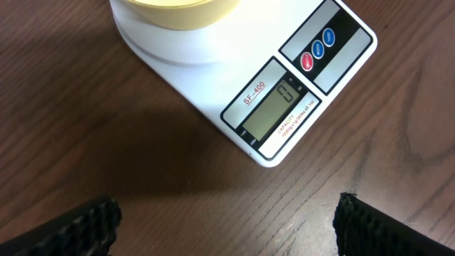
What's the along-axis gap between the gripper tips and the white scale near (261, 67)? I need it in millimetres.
Roughly 119 mm
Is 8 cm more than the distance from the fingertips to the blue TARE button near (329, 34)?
No
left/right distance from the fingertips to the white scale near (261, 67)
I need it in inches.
1 in right
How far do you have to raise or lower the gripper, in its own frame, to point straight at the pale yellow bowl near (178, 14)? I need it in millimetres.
72 mm up
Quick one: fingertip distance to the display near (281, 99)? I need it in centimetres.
Roughly 12 cm
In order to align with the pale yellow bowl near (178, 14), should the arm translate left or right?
Left
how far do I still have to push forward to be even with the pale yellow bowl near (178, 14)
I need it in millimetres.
Roughly 82 mm
